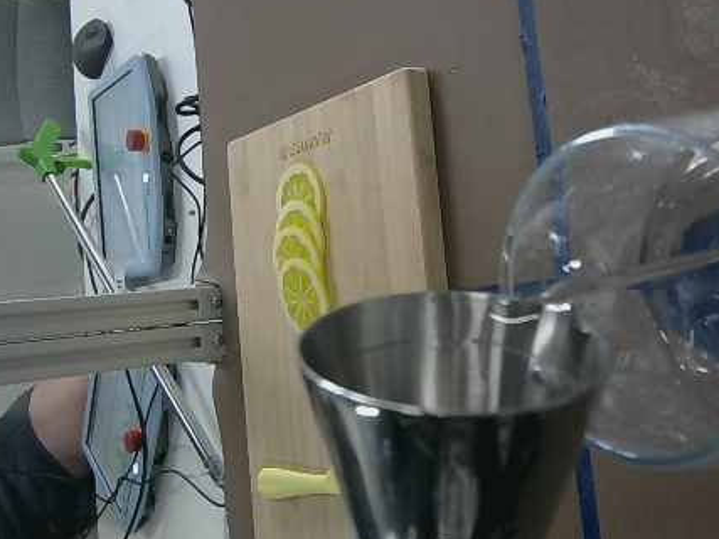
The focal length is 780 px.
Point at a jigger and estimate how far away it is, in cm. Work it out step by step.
Position in the image: (420, 423)
Edge pixels: (329, 445), (580, 445)
Apparent span = 580 - 329 = 251 px
True span ≈ 5.3 cm
Distance from the camera = focal length · true span / apparent span = 780 · 5.3 / 251 = 16.5 cm
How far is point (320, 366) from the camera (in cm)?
19.0
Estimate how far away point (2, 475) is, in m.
1.408
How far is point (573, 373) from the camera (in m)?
0.174
